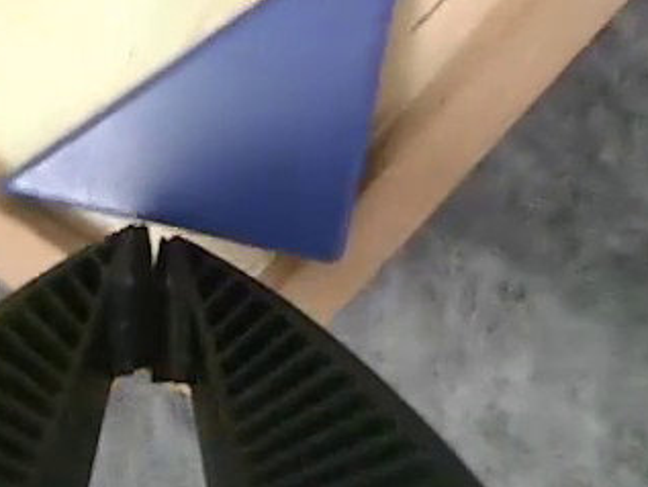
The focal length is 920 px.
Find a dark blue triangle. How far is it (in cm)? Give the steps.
Position in the image: (256, 101)
Opposite edges: (206, 39), (347, 243)
Span in pixels = sqrt((347 - 206)^2 + (243 - 39)^2) = 248 px
Real span: about 3.4 cm
Depth = focal length * real span / span in pixels = 920 * 3.4 / 248 = 12.6 cm
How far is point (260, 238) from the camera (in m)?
0.126
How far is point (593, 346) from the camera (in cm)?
14.5
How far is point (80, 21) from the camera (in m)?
0.124
